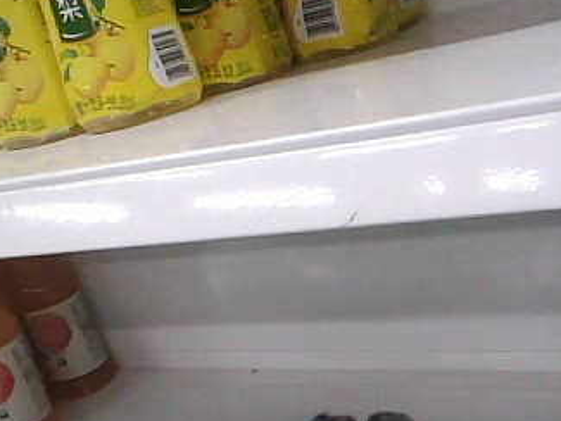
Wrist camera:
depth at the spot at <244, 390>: 83.2 centimetres
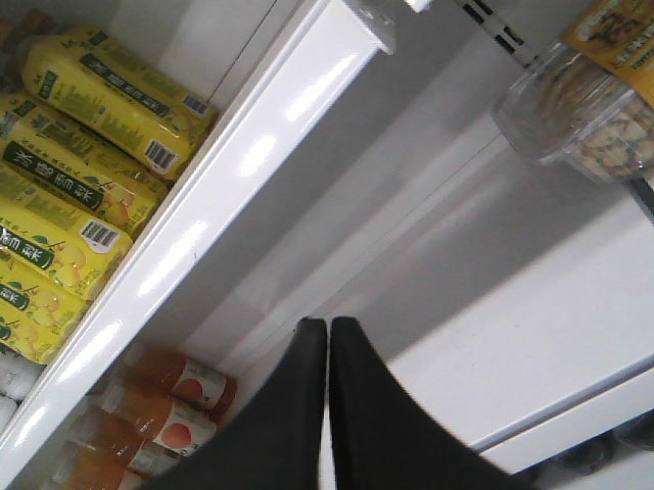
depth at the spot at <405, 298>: 63.2 centimetres
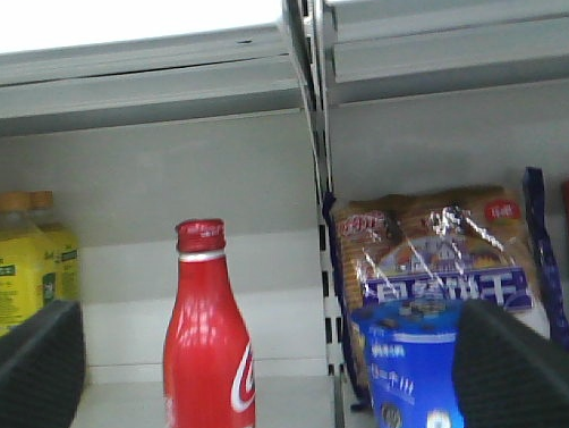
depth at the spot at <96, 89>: 42.0 centimetres
